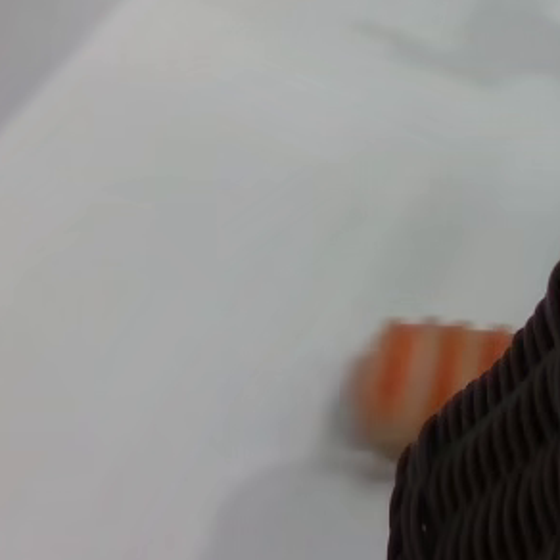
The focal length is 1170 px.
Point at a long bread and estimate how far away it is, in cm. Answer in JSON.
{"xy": [426, 376], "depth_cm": 49.9}
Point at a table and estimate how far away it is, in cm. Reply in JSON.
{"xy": [112, 280], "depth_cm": 55.9}
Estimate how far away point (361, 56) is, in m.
0.690
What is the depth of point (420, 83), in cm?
67.6
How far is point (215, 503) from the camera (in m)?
0.488
